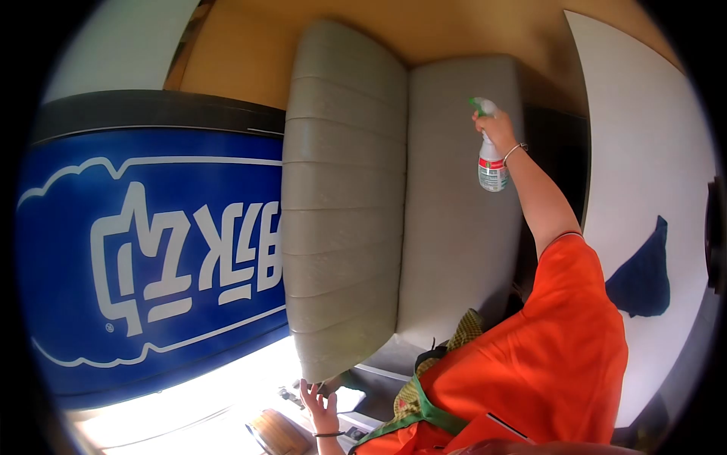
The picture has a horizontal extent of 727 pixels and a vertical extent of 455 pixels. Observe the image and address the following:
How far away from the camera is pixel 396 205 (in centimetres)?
81.2

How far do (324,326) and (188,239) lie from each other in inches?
17.78

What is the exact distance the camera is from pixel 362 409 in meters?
1.341

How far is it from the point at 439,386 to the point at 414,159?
780 millimetres

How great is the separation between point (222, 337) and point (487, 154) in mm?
818

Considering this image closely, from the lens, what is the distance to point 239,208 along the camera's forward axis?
0.523m

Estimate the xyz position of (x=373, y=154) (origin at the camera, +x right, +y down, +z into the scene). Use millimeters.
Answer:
(9, -223, 617)

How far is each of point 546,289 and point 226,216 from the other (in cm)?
64.5

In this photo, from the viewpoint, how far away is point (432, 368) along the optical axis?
0.392 m

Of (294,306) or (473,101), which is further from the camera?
(294,306)

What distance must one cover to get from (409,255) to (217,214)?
0.714 meters

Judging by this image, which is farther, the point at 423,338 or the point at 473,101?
the point at 423,338

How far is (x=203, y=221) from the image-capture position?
44.2cm

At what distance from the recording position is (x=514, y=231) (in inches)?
26.94

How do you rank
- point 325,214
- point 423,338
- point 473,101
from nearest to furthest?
point 473,101
point 325,214
point 423,338

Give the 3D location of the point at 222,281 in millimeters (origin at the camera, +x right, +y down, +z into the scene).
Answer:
(-384, 119, 506)

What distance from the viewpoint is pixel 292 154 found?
0.552m

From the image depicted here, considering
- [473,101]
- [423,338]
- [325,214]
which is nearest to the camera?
[473,101]

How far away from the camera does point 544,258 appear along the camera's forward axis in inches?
9.57

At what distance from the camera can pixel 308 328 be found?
0.625m

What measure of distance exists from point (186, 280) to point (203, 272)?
0.169 ft

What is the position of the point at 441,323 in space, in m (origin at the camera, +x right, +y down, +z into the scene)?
(0.300, 0.374, 0.903)
